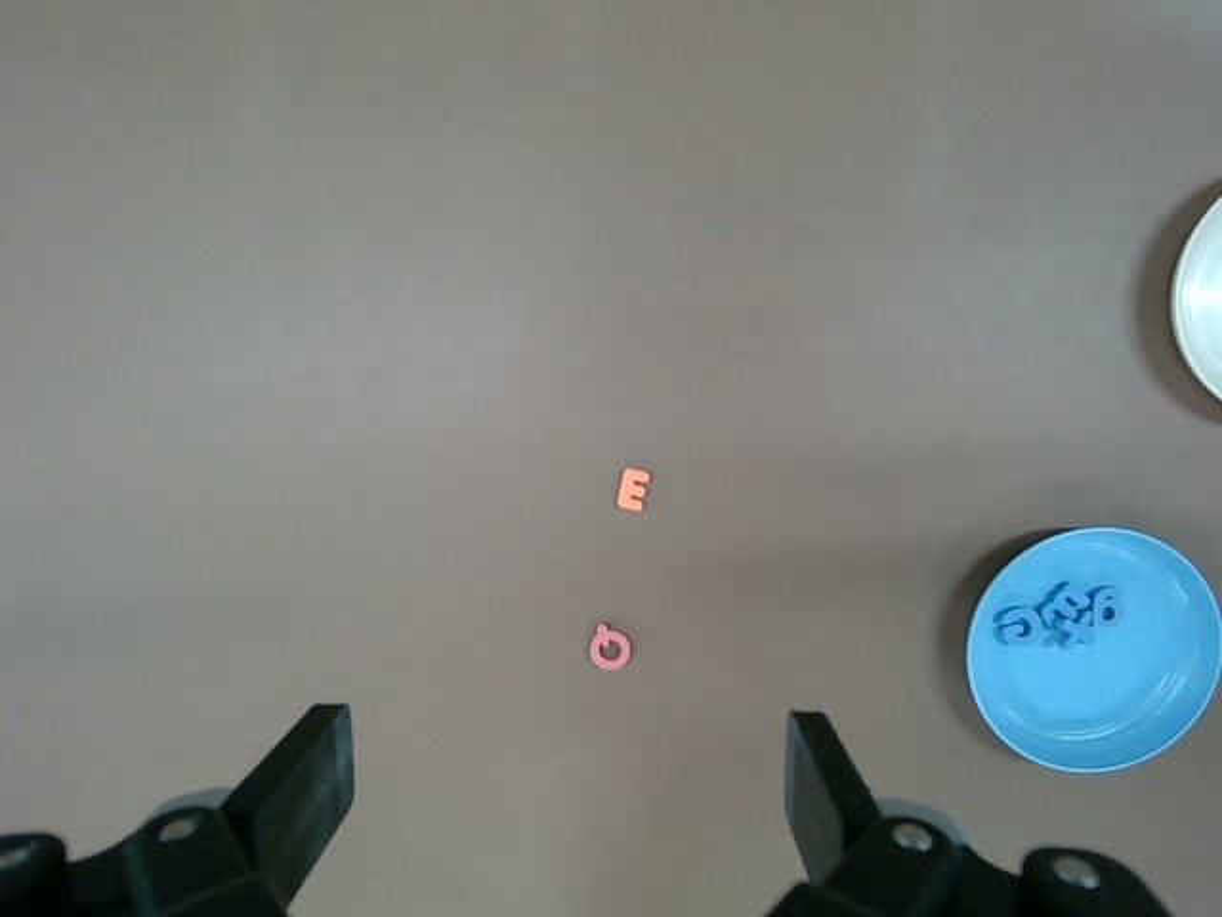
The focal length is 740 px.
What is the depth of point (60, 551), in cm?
61.4
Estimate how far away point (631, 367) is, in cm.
58.7
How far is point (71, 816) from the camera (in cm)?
63.6
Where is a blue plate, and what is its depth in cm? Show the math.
Position in the image: (1096, 631)
Endpoints: (1094, 528), (1094, 770)
Size in pixels = 770 − 528 = 242 px
Real size ≈ 19.7 cm
Depth = focal length × real size / size in pixels = 740 × 19.7 / 242 = 60.2 cm
